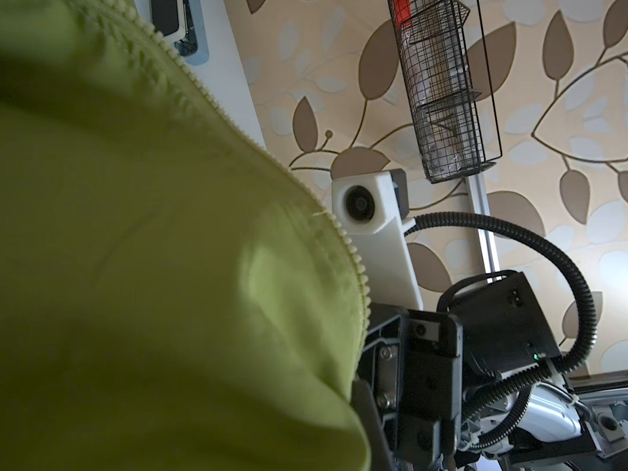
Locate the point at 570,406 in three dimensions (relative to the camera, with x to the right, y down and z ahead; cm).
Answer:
(31.0, 19.3, 33.0)

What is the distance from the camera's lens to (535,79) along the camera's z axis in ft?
1.722

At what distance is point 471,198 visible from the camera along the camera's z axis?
589 millimetres

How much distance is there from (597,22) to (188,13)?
688mm

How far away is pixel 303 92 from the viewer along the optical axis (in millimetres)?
666

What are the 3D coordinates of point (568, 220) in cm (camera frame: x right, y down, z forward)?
(52.6, -2.8, 55.9)

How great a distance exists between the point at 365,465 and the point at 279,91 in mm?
714

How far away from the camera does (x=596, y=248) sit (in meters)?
0.554

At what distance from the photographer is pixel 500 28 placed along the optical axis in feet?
1.724

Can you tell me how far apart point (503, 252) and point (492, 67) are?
0.356 metres

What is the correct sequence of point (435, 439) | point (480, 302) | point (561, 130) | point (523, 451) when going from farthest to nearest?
point (561, 130)
point (523, 451)
point (480, 302)
point (435, 439)

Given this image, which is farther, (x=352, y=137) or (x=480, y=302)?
(x=352, y=137)

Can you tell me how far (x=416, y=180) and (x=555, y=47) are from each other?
13.35 inches

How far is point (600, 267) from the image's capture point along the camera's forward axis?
1.839 ft

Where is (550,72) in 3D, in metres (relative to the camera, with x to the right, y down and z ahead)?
(0.452, -0.291, 0.516)

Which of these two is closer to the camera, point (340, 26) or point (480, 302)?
point (480, 302)

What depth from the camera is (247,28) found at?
0.669 metres

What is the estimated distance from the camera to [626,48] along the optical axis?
47.3 centimetres

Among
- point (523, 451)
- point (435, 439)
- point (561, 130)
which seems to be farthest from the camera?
point (561, 130)

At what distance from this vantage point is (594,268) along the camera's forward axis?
0.563 m

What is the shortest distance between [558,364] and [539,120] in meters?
0.528

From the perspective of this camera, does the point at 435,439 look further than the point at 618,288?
No
